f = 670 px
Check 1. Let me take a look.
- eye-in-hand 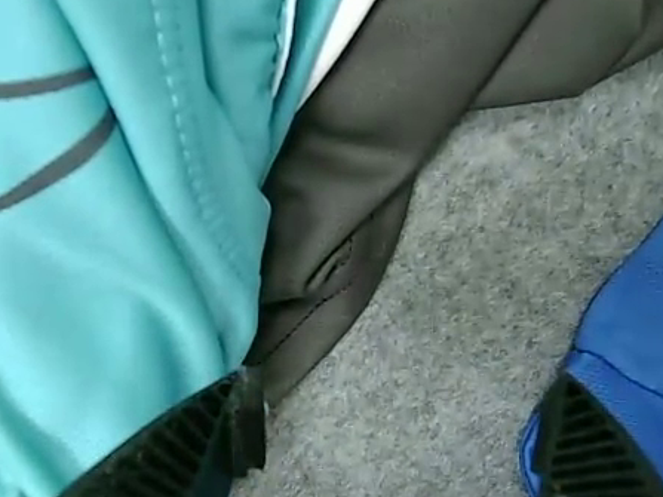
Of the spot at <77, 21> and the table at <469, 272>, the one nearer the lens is the spot at <77, 21>.
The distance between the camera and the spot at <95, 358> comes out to 5.0 in.
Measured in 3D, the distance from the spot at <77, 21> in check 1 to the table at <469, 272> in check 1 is 4.7 in.
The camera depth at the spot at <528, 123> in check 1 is 7.0 in.
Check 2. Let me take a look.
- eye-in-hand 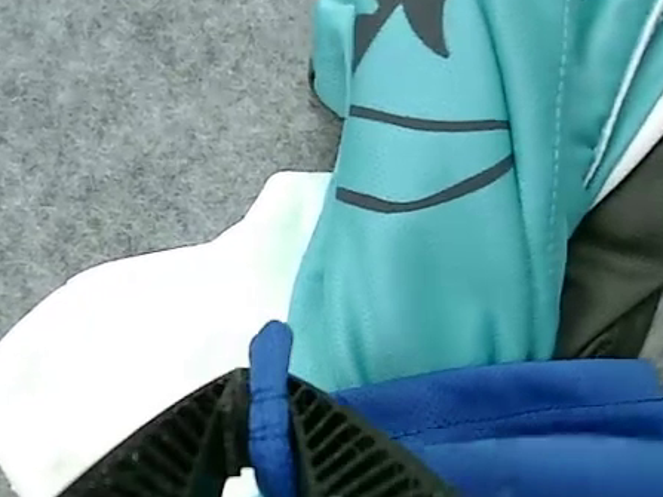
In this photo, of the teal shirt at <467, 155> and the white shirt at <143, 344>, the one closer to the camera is the teal shirt.
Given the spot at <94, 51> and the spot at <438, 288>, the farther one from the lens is the spot at <94, 51>.
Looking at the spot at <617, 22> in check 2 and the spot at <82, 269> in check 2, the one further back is the spot at <82, 269> in check 2.
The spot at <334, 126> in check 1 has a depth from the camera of 6.1 in.
